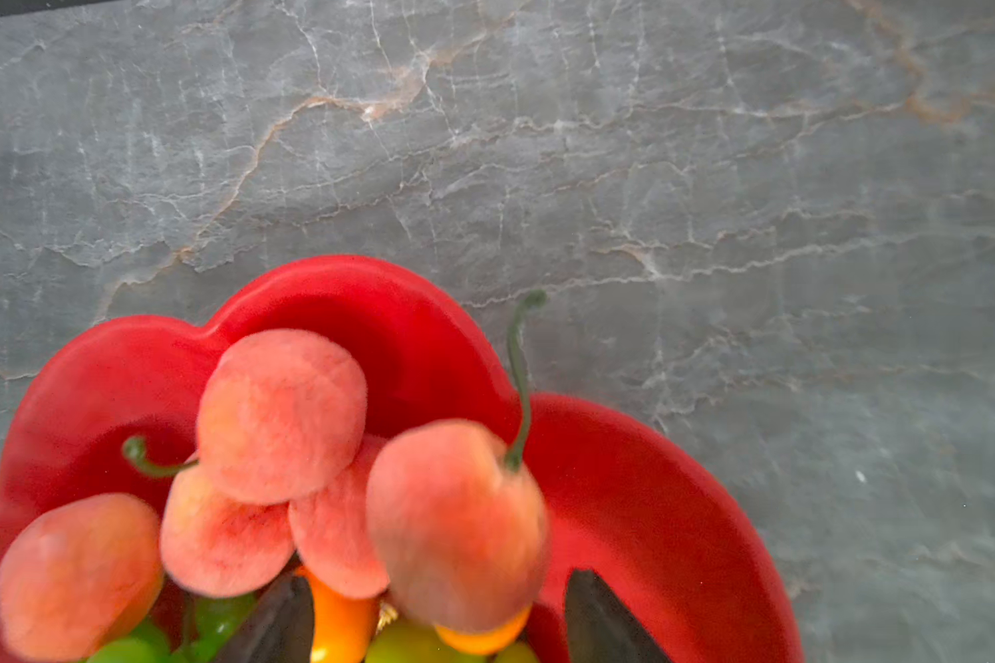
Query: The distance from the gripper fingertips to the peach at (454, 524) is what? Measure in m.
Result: Approx. 0.02 meters
